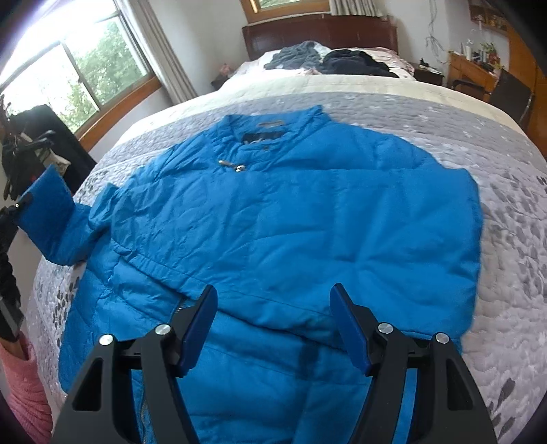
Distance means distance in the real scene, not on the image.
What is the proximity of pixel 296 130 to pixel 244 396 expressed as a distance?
0.951ft

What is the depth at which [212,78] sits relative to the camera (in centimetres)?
211.8

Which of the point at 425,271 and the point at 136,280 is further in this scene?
the point at 136,280

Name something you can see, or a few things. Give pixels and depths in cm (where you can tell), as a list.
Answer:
- raised sleeve (51, 218)
- pink sleeve cuff (24, 392)
- jacket (290, 218): 17.8 cm

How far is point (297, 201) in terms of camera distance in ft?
0.608

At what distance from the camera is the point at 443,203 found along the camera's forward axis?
13.0cm

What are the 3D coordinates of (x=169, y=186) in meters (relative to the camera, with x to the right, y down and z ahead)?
(-0.141, -0.062, 0.254)

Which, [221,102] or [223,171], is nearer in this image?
[223,171]

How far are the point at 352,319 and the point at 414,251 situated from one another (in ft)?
0.269

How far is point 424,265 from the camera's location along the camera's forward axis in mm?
117

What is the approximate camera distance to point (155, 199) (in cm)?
24.4

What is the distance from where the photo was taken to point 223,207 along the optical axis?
20.6 cm

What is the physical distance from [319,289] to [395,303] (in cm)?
5.5

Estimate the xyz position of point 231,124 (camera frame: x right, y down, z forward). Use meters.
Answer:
(-0.071, -0.183, 0.316)

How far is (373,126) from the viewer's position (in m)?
0.255

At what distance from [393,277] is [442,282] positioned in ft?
0.122

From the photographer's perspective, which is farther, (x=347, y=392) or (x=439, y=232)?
(x=439, y=232)

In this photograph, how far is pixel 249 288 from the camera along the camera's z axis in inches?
6.03
